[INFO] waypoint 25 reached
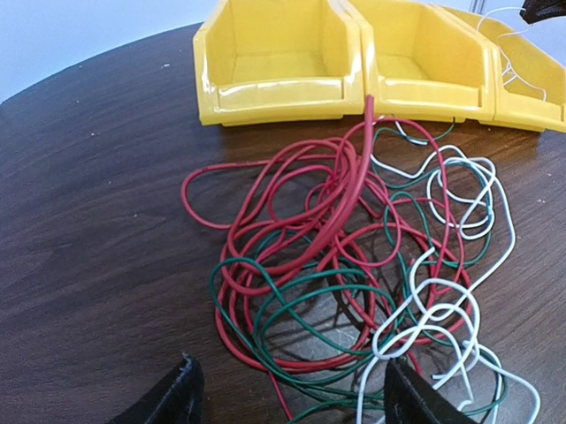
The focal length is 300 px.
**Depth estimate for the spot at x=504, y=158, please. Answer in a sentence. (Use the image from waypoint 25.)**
Looking through the camera, the spot at x=504, y=158 is about 21.7 cm away.

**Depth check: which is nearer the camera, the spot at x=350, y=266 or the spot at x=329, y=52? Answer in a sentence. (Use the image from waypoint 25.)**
Between the spot at x=350, y=266 and the spot at x=329, y=52, the one more in the foreground is the spot at x=350, y=266.

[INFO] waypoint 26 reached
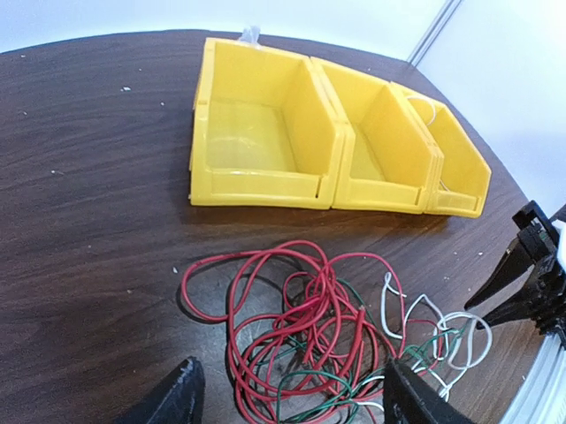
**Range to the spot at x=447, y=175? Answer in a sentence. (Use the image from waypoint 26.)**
The camera is separated from the spot at x=447, y=175 by 39.5 cm.

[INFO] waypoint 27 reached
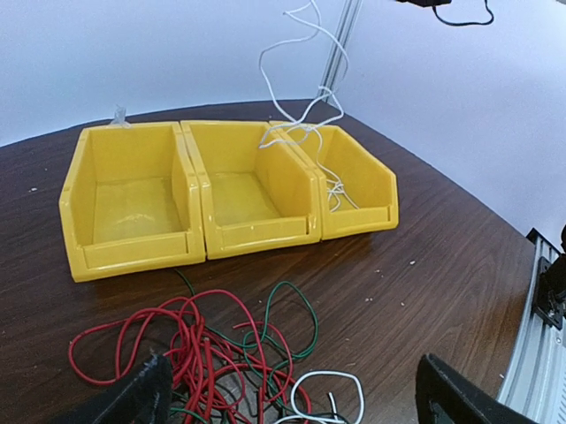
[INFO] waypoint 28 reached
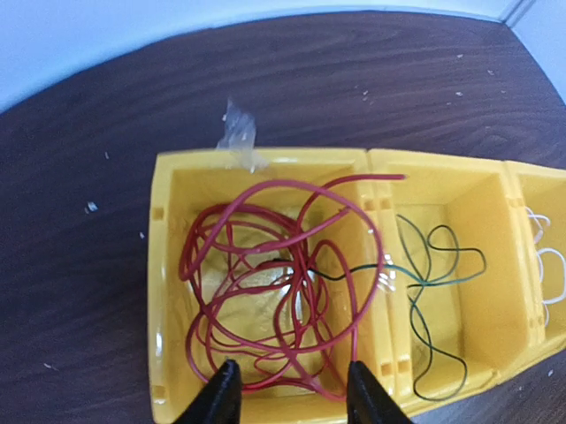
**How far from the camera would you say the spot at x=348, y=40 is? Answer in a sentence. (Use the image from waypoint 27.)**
Looking through the camera, the spot at x=348, y=40 is about 75.8 cm away.

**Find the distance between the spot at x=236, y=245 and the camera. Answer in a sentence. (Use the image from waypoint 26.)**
Judging by eye, the spot at x=236, y=245 is 24.1 cm from the camera.

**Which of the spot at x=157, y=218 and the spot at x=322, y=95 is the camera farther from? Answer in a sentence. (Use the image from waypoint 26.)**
Of the spot at x=157, y=218 and the spot at x=322, y=95, the more distant from the viewpoint is the spot at x=322, y=95.

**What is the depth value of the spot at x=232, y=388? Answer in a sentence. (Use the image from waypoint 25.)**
Relative to the camera, the spot at x=232, y=388 sits at a depth of 12.7 cm.

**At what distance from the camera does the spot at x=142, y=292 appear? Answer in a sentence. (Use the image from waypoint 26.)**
The depth of the spot at x=142, y=292 is 19.3 cm.

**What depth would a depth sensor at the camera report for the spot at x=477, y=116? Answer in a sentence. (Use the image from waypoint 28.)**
Looking through the camera, the spot at x=477, y=116 is about 30.1 cm away.

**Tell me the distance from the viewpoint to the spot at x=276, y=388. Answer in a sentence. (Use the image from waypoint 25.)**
The estimated depth of the spot at x=276, y=388 from the camera is 12.6 cm.

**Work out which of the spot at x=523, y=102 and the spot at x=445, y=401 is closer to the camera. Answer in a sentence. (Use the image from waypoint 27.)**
Of the spot at x=523, y=102 and the spot at x=445, y=401, the camera is closer to the spot at x=445, y=401.

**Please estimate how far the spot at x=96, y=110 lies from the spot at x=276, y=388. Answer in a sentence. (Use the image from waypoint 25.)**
The estimated distance from the spot at x=276, y=388 to the spot at x=96, y=110 is 33.3 cm.

